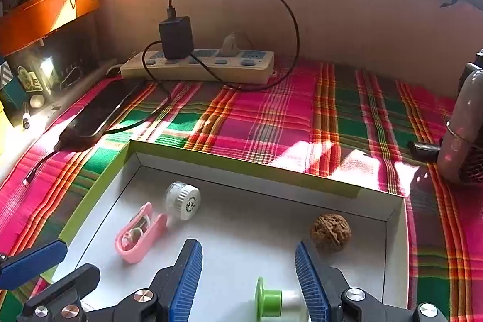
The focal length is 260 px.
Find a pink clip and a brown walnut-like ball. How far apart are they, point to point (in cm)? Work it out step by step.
Pink clip: at (134, 254), depth ≈ 16.8 cm
Brown walnut-like ball: at (330, 232), depth ≈ 16.3 cm
Offset in the image plane ≈ 13.9 cm
Depth offset = 16.8 - 16.3 = 0.5 cm
Distance = √(offset in the image plane² + depth offset²) = √(13.9² + 0.5²) = 13.9 cm
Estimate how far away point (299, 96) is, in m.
0.32
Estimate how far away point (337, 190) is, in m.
0.18
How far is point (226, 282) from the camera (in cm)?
16.7
